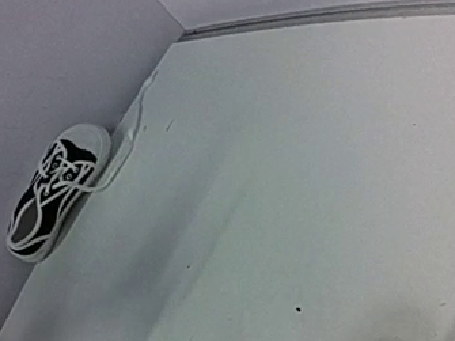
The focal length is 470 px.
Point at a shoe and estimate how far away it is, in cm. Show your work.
Location: (74, 162)
Opposite edges: (18, 257), (97, 126)
Apparent size = sqrt((97 - 18)^2 + (257 - 126)^2) = 153 px
Real size: about 24.1 cm
Distance = focal length * real size / apparent size = 470 * 24.1 / 153 = 74.0 cm
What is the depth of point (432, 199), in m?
0.375
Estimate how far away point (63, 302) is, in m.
0.636
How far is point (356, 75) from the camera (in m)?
0.506
